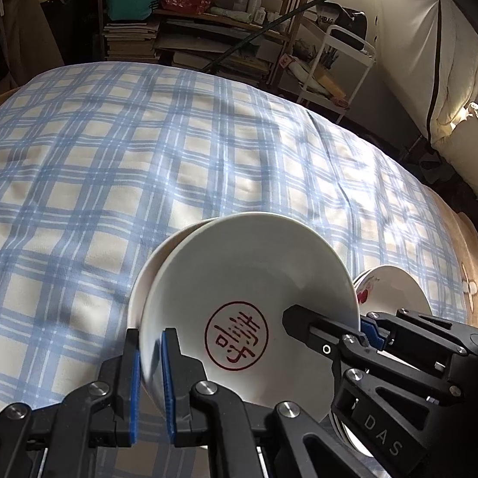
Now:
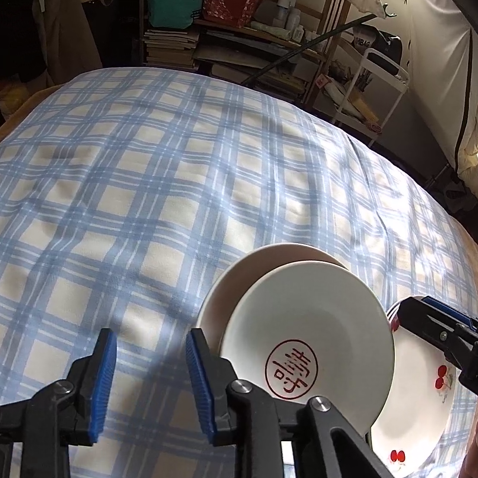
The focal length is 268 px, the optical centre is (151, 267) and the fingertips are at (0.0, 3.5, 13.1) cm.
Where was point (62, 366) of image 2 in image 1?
[22, 357]
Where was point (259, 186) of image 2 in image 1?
[206, 167]
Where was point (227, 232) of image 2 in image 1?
[172, 215]
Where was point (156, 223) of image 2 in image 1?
[100, 213]
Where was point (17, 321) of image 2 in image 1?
out of view
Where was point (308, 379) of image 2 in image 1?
[256, 348]
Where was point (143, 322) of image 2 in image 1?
[91, 309]
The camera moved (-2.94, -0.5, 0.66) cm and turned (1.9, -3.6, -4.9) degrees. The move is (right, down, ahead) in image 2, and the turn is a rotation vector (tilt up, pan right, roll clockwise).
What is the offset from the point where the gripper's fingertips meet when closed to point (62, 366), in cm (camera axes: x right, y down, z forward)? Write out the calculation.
In image 1: (22, 357)
Lens distortion: too large to triangulate
Depth by eye ≈ 17.4 cm
Right of the camera ≈ -6.3 cm
Down from the camera ≈ 7.0 cm
From the fingertips = (right, down, depth) - fingertips = (-6.3, 7.0, 17.4) - (0.0, 3.5, 13.1) = (-6.3, 3.5, 4.3) cm
If I closed now, would that point be between the fingertips? no
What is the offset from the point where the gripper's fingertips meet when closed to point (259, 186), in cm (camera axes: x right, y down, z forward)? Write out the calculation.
In image 1: (206, 167)
Lens distortion: too large to triangulate
Depth by eye ≈ 24.9 cm
Right of the camera ≈ 11.0 cm
Down from the camera ≈ -8.3 cm
From the fingertips = (right, down, depth) - fingertips = (11.0, -8.3, 24.9) - (0.0, 3.5, 13.1) = (11.0, -11.8, 11.8) cm
If I closed now, would that point be between the fingertips? no
